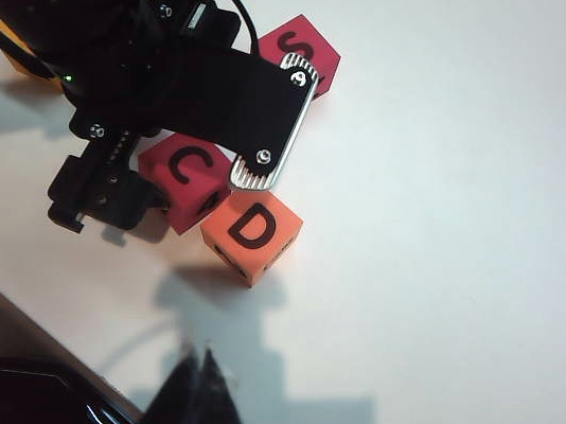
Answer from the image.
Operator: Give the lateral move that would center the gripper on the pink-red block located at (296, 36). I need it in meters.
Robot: My estimate is 0.043m right.
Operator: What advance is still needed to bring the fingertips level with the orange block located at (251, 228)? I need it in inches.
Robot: 7.7in more.
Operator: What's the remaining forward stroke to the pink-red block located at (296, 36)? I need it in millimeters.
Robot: 319mm ahead.
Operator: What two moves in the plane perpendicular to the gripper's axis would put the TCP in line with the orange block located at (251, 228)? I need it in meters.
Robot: Move 0.010m right and 0.120m down.
